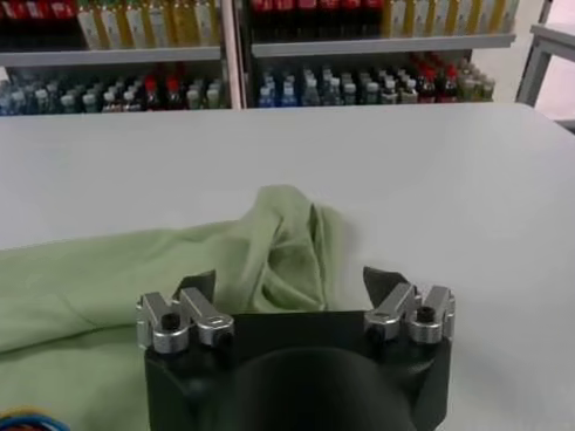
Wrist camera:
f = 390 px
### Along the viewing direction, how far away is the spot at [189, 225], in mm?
348 mm

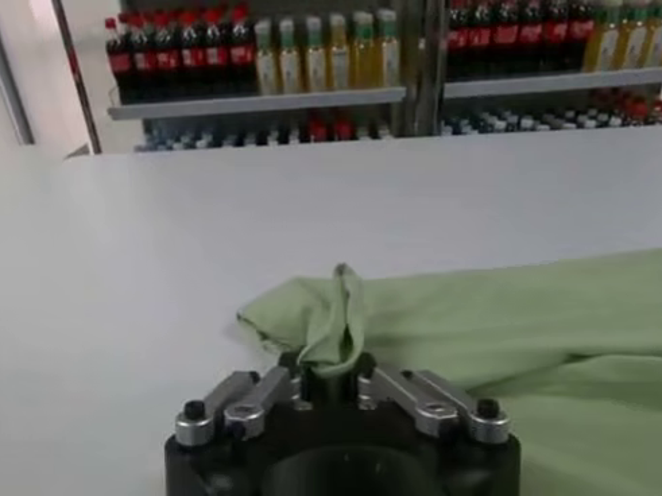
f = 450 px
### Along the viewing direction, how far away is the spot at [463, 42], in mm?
1328 mm

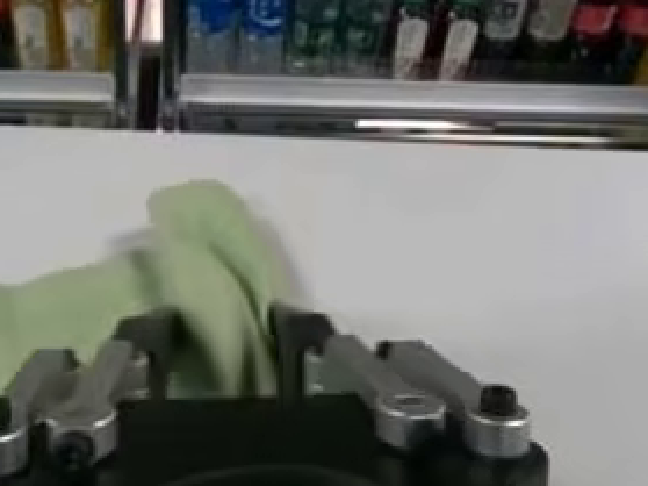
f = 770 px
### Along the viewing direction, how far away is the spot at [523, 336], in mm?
248 mm

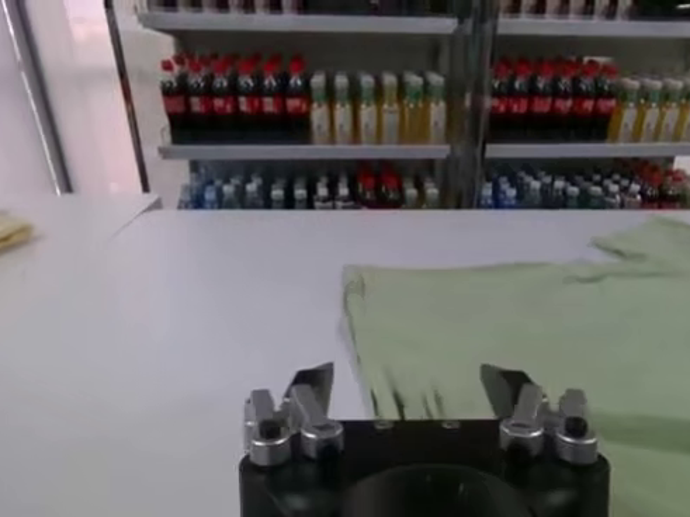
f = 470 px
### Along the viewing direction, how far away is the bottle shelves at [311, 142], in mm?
1476 mm

